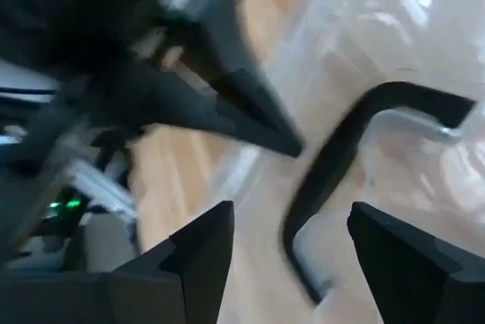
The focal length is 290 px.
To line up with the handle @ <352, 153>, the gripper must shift right.
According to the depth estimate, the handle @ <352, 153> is 13 centimetres from the camera.
